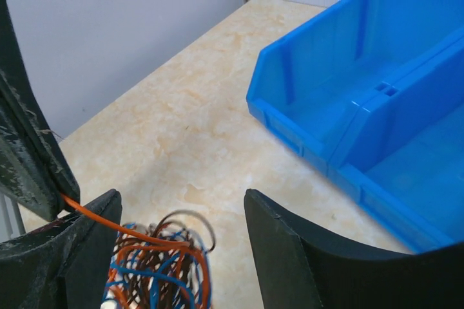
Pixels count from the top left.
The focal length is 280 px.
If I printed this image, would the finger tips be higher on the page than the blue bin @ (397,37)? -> No.
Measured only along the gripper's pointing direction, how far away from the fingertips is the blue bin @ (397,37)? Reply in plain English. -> About 29.4 cm.
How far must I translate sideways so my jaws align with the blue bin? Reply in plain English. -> Around 29.2 cm right.
